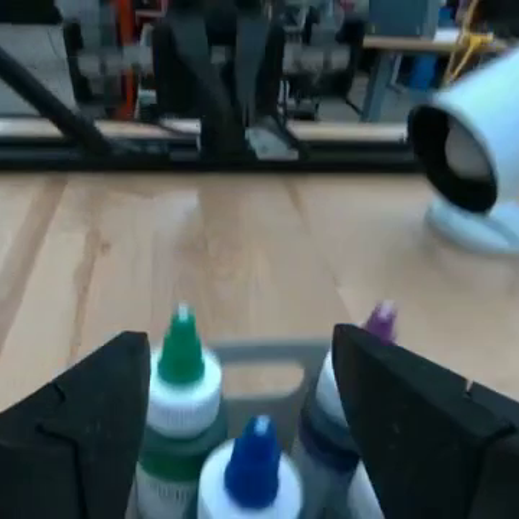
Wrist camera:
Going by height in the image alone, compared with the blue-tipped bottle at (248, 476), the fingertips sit higher.
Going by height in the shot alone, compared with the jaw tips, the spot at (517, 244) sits higher.
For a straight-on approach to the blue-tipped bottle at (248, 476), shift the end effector 0.2 centimeters right and 3.4 centimeters down.
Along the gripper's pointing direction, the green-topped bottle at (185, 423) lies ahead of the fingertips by 2.3 centimeters.
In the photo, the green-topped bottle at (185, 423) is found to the left of the gripper.
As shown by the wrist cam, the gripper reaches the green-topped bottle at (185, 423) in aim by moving down.
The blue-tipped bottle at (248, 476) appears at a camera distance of 11.6 centimeters.
